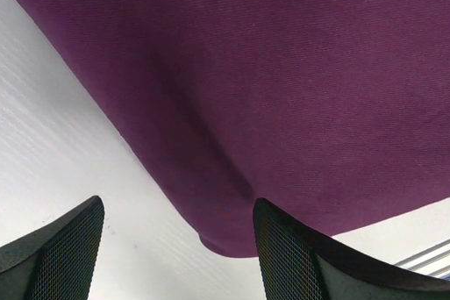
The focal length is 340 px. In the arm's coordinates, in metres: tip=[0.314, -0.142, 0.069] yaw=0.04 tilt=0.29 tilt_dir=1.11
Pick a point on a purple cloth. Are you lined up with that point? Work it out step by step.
Purple cloth: pixel (278, 73)
Going straight down, the gripper lands at: (174, 187)
Gap right in the image ≈ 0.039 m
Gap up in the image ≈ 0.055 m
Image right, in the arm's axes = (cos(yaw), sin(yaw)) = (cos(0.04), sin(0.04)) = (0.999, 0.040)
Image up, in the arm's axes = (-sin(yaw), cos(yaw)) = (-0.040, 0.999)
Move = gap right * image right + gap up * image up = 0.039 * (0.999, 0.040) + 0.055 * (-0.040, 0.999) = (0.037, 0.057) m
Goal = tip + move = (0.314, -0.142) + (0.037, 0.057) = (0.351, -0.085) m
Length of the move = sqrt(0.037^2 + 0.057^2) = 0.068 m
Lined up (within 0.02 m)? 0.068 >= 0.02, so no
